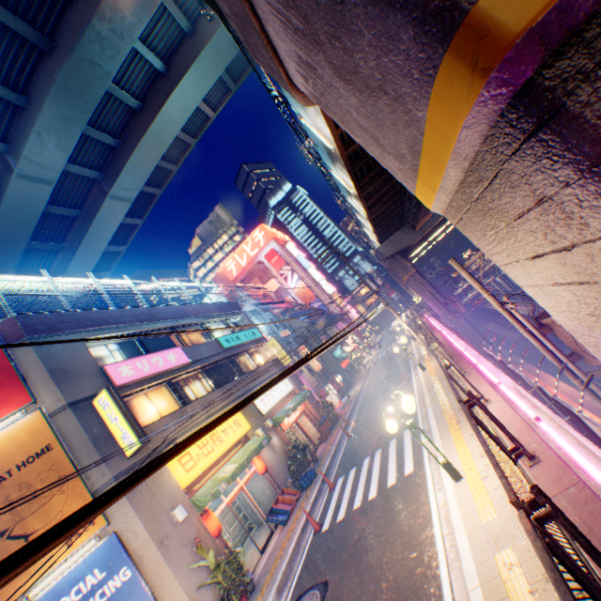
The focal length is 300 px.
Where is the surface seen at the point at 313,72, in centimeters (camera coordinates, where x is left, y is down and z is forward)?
(-16, -286, 378)

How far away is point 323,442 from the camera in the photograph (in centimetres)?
2038

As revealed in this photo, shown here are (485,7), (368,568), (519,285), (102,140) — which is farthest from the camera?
(102,140)

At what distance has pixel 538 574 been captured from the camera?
4230 millimetres

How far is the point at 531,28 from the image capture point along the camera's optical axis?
1.58 meters

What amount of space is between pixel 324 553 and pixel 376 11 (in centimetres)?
1204

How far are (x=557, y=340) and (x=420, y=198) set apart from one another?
28574mm

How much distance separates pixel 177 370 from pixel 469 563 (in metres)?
13.7

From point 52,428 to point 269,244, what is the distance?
176 feet

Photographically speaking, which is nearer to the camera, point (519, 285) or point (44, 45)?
point (519, 285)

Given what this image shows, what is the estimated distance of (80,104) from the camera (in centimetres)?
1642

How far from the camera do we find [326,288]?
194 feet

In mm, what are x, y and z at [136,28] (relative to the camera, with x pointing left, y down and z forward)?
(8478, -14065, 15547)

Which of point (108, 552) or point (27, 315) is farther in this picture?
point (27, 315)

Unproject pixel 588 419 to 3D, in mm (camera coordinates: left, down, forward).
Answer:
(-6057, 2500, 6324)

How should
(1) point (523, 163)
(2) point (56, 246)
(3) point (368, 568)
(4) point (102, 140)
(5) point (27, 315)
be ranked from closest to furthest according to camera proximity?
(1) point (523, 163)
(3) point (368, 568)
(5) point (27, 315)
(4) point (102, 140)
(2) point (56, 246)

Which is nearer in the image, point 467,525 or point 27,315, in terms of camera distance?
point 467,525

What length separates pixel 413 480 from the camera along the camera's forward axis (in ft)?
29.4

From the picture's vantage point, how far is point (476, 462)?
7.18m

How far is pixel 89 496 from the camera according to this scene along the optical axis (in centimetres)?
928

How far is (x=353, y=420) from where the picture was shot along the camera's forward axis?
806 inches

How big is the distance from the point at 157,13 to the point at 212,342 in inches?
753

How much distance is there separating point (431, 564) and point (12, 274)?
2884cm
